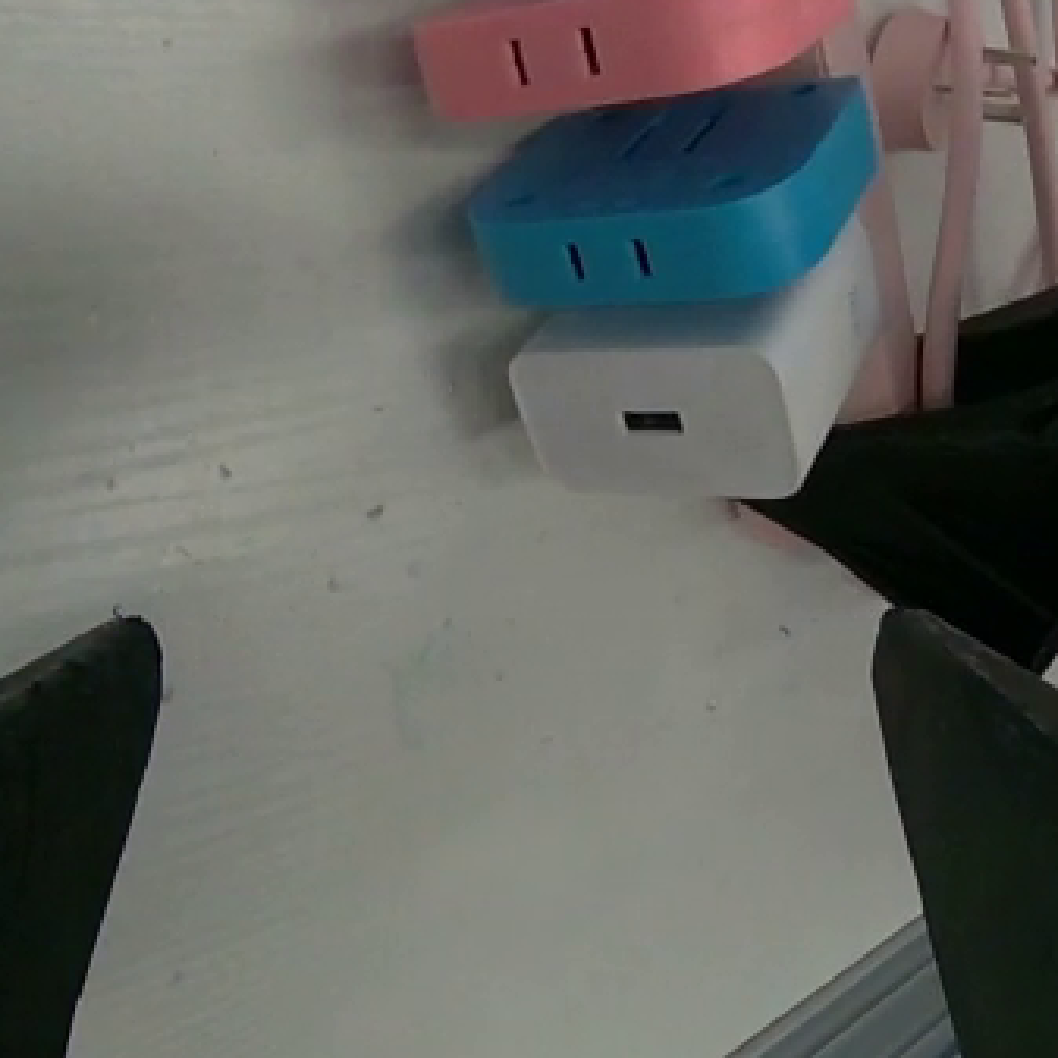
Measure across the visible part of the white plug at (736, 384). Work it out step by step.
Physical size ≈ 6.9 cm
Edge pixels: (536, 450), (870, 340)
Size in the image = √((870 − 536)² + (450 − 340)²) = 352 px
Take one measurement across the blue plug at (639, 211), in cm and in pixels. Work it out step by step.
Physical size ≈ 7.0 cm
Edge pixels: (472, 237), (869, 176)
Size in the image = √((869 − 472)² + (237 − 176)²) = 402 px
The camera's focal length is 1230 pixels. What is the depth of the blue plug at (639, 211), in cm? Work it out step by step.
Distance = focal length × physical size / size in the image = 1230 × 7.0 / 402 = 21.4 cm
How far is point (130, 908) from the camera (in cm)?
21.3
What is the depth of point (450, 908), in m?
0.265
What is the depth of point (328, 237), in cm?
21.7
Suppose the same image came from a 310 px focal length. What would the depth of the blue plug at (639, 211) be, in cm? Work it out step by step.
Distance = focal length × physical size / size in the image = 310 × 7.0 / 402 = 5.4 cm
